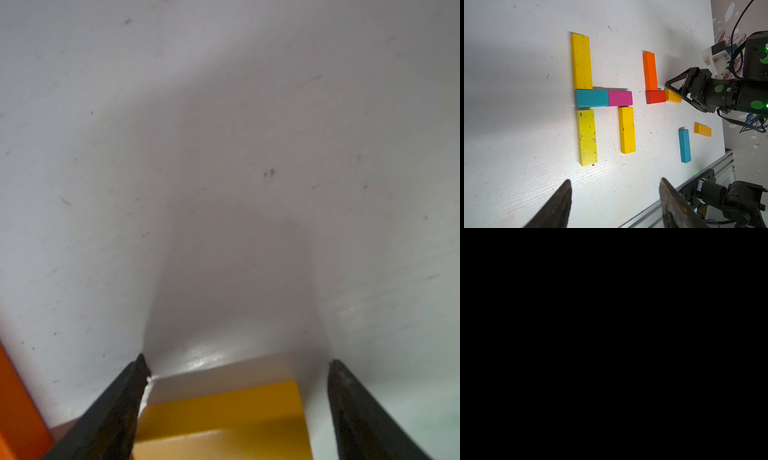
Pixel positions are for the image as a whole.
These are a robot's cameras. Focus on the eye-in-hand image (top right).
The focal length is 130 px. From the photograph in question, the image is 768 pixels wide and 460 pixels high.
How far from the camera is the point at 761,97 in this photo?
7.98 inches

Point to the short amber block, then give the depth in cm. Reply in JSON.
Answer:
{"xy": [673, 96], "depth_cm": 34.8}

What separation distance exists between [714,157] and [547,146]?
584 mm

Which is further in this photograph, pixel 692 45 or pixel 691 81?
pixel 692 45

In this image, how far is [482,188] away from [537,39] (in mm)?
204

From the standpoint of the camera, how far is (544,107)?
19.7 centimetres

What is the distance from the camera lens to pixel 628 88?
0.29 metres

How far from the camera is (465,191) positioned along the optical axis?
0.491 ft

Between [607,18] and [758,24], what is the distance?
24.35 inches

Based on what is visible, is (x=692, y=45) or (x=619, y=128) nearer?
(x=619, y=128)

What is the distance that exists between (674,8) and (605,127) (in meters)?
0.42

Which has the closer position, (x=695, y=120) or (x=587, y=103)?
(x=587, y=103)

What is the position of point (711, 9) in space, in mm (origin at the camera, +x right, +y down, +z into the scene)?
(448, -460, 598)

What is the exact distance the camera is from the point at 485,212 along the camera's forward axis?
0.16m

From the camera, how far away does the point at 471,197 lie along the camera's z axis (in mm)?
152

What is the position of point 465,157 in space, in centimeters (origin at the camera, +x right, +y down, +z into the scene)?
(-18.1, 4.8, 15.0)

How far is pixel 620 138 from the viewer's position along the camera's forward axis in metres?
0.27

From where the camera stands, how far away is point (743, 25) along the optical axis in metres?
0.52
